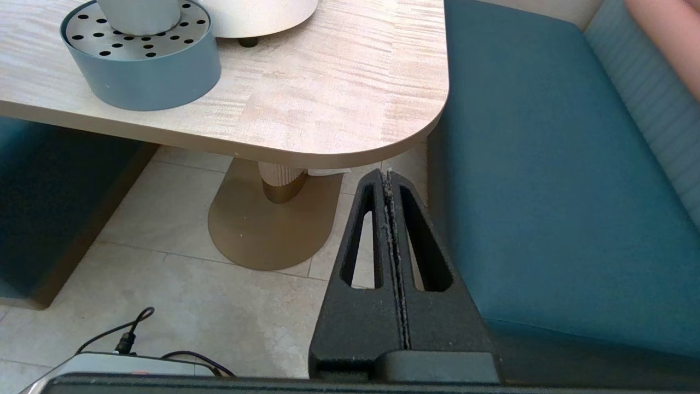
Does the camera see the point at (398, 65) from a shorter distance than the point at (583, 336)?
A) Yes
B) No
Answer: A) Yes
How far are the point at (23, 243) and the point at (524, 123) from each other?
A) 276 centimeters
B) 175 centimeters
C) 71 centimeters
D) 111 centimeters
Answer: D) 111 centimeters
Measure the straight-line distance from the point at (112, 239) to the point at (398, 65).
A) 64 centimeters
B) 158 centimeters
C) 101 centimeters
D) 41 centimeters
Answer: C) 101 centimeters
the point at (524, 123) or the point at (594, 28) nearer to camera
A) the point at (594, 28)
B) the point at (524, 123)
Answer: B) the point at (524, 123)
Depth estimate for the point at (112, 239), please.
A) 62 centimeters
B) 101 centimeters
Answer: B) 101 centimeters
